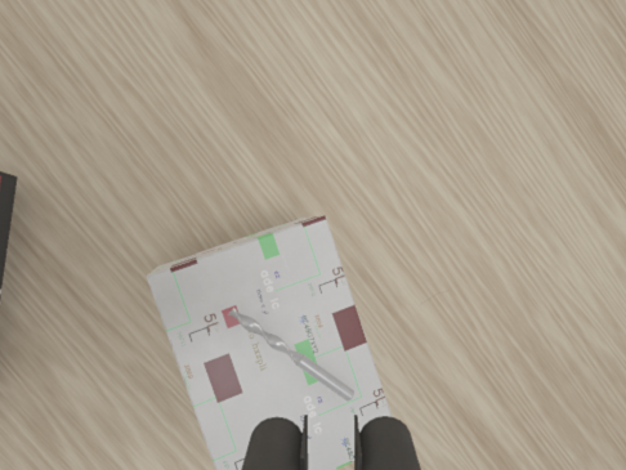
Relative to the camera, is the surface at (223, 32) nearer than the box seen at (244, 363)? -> No.
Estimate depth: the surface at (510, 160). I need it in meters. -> 0.365 m.
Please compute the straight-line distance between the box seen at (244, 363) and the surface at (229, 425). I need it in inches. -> 1.1 in.
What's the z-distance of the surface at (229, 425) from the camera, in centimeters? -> 25.7 cm.
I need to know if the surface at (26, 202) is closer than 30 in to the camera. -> Yes.
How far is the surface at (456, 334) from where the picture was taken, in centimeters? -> 35.8 cm.
